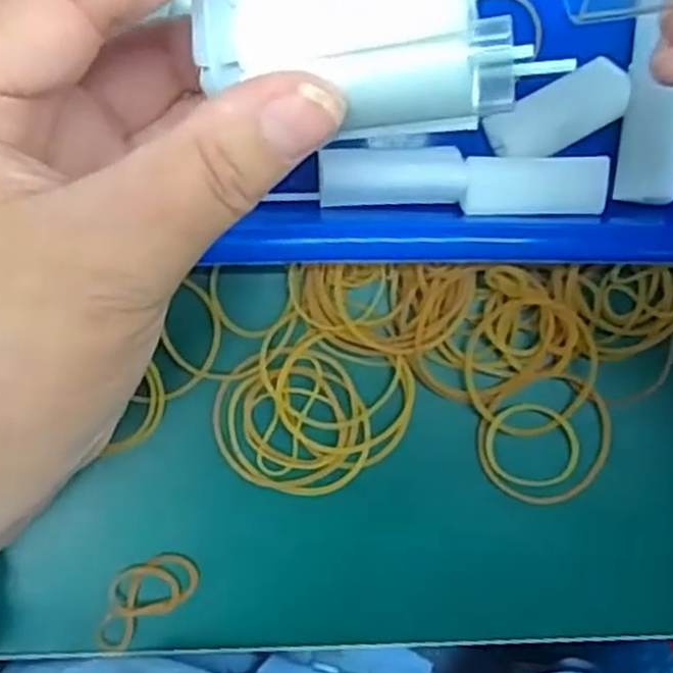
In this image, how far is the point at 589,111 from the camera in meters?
0.267

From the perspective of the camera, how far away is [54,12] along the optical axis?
0.150 meters

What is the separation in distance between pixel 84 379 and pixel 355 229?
0.123 m

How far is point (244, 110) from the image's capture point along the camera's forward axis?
0.154 metres

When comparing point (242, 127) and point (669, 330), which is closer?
point (242, 127)

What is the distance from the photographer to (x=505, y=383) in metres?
0.276

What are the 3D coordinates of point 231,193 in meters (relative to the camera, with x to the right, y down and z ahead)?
(-0.020, -0.028, 0.159)

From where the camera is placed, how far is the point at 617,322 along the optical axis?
0.278m

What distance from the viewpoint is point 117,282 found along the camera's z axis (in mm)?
155

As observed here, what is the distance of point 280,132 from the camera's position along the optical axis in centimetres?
15.6

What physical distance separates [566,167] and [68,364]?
0.168 metres

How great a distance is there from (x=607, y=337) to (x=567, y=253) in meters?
0.036

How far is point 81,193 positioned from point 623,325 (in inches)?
7.61

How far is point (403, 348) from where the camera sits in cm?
26.6

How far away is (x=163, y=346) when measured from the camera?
0.850 ft

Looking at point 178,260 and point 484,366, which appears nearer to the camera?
point 178,260

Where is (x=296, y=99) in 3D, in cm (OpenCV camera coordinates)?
(-0.8, -4.5, 15.4)

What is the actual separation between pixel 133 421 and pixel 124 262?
0.117 metres

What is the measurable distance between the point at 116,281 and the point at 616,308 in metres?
0.190

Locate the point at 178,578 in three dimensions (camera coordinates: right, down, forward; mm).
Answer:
(-52, 81, 268)

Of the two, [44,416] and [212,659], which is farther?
[212,659]
